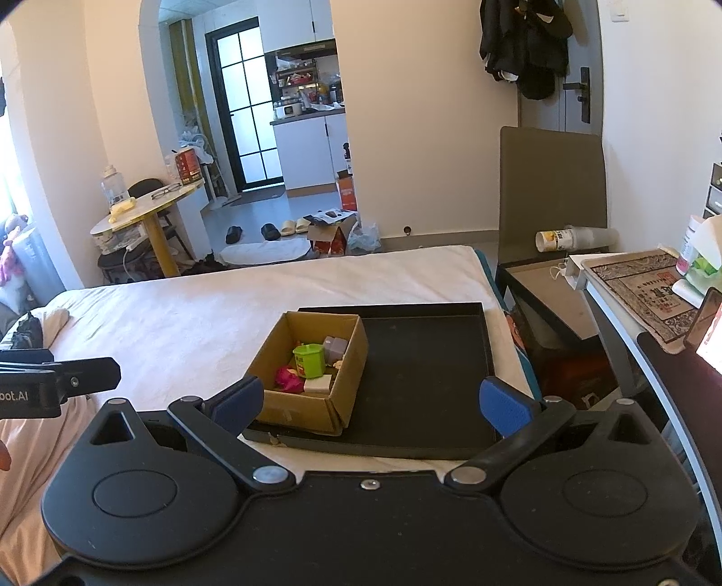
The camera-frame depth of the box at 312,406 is 41.6cm.
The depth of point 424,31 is 116.2cm.
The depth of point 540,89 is 99.5cm.
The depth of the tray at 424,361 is 57.4cm.
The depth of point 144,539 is 3.3cm.
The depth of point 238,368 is 60.7cm.
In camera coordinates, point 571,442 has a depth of 7.1cm.
